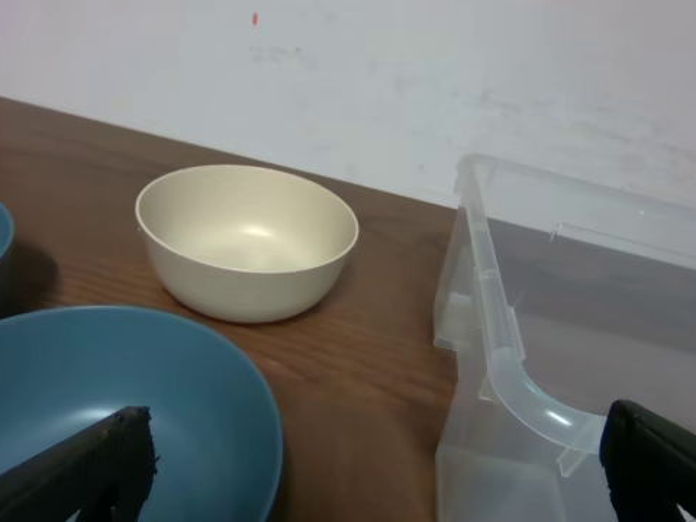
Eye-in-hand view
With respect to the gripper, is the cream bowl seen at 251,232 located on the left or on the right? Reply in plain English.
That's left.
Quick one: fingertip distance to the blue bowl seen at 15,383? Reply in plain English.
23.5 cm.
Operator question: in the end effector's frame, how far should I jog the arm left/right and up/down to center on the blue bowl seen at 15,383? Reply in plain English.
The in-plane displacement from the gripper axis to the blue bowl seen at 15,383 amounts to 18.2 cm to the left and 9.0 cm down.
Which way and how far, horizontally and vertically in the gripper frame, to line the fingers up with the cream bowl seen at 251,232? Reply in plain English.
Shift 10.9 cm to the left and 9.6 cm down.
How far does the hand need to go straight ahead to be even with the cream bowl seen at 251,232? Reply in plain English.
About 33.5 cm, forward only.
